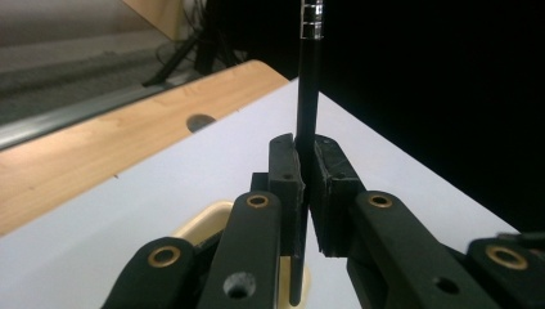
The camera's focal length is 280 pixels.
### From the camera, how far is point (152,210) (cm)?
27.8 cm

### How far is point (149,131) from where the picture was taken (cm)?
37.1 cm

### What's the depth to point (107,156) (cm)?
32.4 cm

